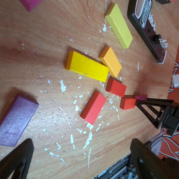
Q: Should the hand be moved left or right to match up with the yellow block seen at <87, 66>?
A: right
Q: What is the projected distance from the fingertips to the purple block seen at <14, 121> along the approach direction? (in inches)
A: roughly 1.2 in
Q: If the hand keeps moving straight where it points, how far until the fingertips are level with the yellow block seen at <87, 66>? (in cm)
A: roughly 11.0 cm
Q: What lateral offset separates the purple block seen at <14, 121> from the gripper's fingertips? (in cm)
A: 8.3 cm left
